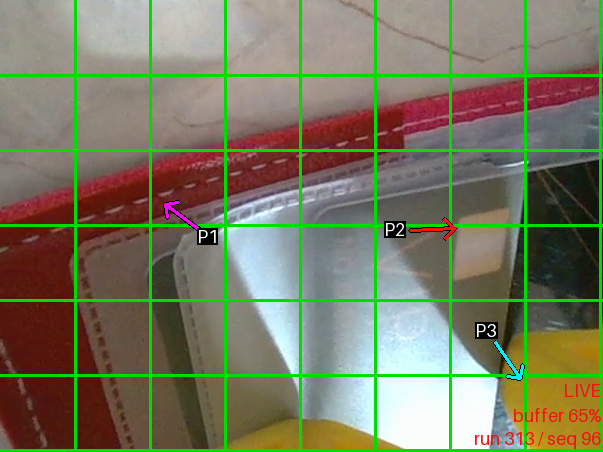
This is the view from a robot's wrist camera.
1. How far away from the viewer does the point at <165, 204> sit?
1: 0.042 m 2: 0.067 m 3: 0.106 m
2
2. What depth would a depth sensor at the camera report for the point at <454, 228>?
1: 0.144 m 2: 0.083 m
2
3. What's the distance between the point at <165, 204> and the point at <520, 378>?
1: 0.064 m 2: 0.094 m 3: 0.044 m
1
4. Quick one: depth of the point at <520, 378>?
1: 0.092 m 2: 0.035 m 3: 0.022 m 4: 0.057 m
1
